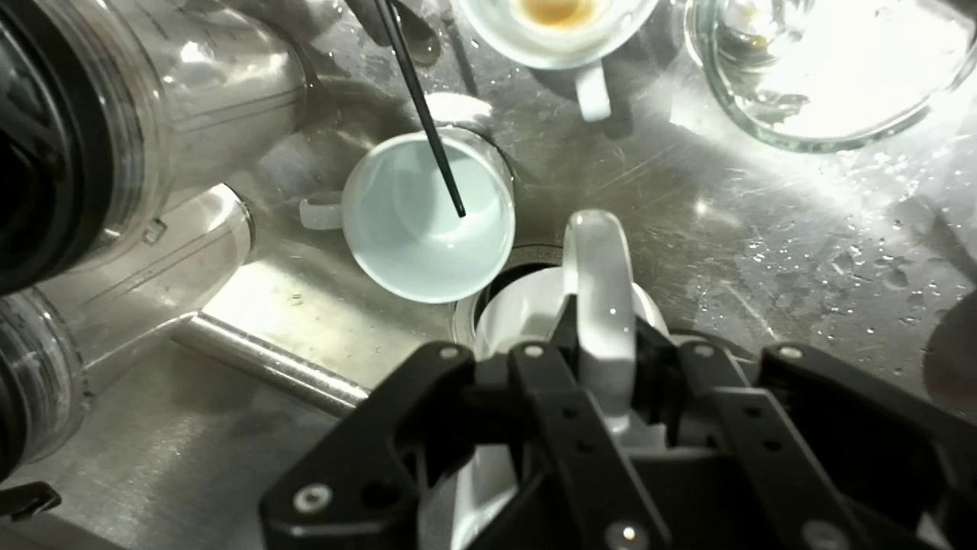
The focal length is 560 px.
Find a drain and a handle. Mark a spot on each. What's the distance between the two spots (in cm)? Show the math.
Drain: at (534, 257), depth ≈ 35.5 cm
Handle: at (591, 85), depth ≈ 24.9 cm
Offset in the image plane ≈ 7.5 cm
Depth offset = 35.5 - 24.9 = 10.6 cm
Distance = √(offset in the image plane² + depth offset²) = √(7.5² + 10.6²) = 13.0 cm
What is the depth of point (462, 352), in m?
0.125
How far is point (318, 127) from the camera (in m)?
0.338
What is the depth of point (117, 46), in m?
0.158
